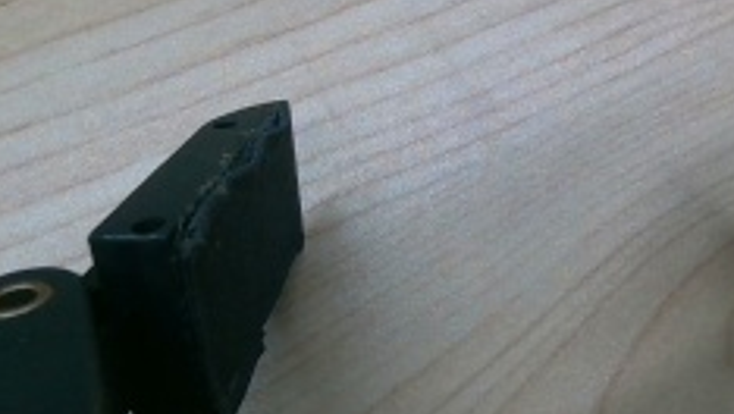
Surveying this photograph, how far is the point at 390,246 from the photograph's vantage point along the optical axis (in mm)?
107

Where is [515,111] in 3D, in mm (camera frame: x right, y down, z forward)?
(26, -16, 113)

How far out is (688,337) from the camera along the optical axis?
9.5 cm

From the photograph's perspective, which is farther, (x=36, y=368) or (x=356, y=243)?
(x=356, y=243)

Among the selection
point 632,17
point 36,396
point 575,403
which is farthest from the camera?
point 632,17

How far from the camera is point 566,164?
108mm

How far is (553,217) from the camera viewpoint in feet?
0.345

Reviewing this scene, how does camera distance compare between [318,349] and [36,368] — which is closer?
[36,368]

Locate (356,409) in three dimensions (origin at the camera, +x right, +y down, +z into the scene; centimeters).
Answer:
(-0.1, 2.8, 9.9)

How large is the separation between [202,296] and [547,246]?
0.180 ft

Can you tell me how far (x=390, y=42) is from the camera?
121 millimetres

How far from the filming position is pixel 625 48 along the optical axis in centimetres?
11.5

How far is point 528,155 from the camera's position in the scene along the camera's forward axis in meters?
0.110

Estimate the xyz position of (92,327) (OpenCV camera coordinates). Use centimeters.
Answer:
(-2.4, 1.1, 6.6)

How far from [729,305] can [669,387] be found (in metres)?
0.016

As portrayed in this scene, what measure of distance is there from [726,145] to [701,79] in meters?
0.013

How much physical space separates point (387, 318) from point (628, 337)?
0.118 ft

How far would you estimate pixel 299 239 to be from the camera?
0.107m

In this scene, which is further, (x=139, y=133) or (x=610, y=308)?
(x=139, y=133)

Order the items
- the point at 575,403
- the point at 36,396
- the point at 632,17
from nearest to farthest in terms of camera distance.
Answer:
the point at 36,396, the point at 575,403, the point at 632,17

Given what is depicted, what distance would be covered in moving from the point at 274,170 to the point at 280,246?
0.033 feet

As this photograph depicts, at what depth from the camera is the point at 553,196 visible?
10.6 cm

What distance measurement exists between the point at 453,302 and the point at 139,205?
0.049 meters
